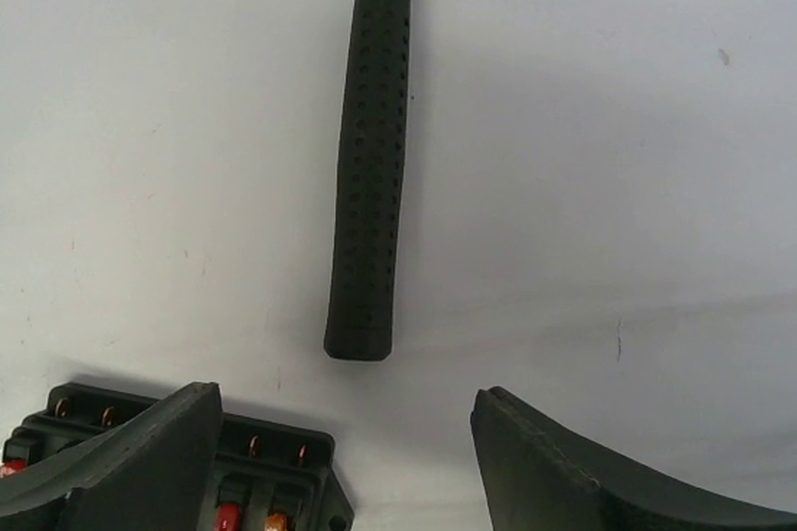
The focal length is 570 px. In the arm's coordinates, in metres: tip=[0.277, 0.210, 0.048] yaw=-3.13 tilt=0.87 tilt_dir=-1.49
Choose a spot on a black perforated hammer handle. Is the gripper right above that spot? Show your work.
Black perforated hammer handle: pixel (371, 167)
Spot straight below the gripper: (347, 384)
Error right in the image ≈ 0.008 m
Error up in the image ≈ 0.064 m
Image right, in the arm's axes = (cos(yaw), sin(yaw)) = (cos(-3.13), sin(-3.13)) = (-1.000, -0.012)
Image up, in the arm's axes = (-sin(yaw), cos(yaw)) = (0.012, -1.000)
Move = error right × image right + error up × image up = 0.008 × (-1.000, -0.012) + 0.064 × (0.012, -1.000) = (-0.007, -0.064) m
Goal = tip + move = (0.277, 0.210) + (-0.007, -0.064) = (0.270, 0.146) m
Distance to move = √((-0.007)² + (-0.064)²) = 0.064 m
Lined up (within 0.02 m)? 0.064 ≥ 0.02, so no
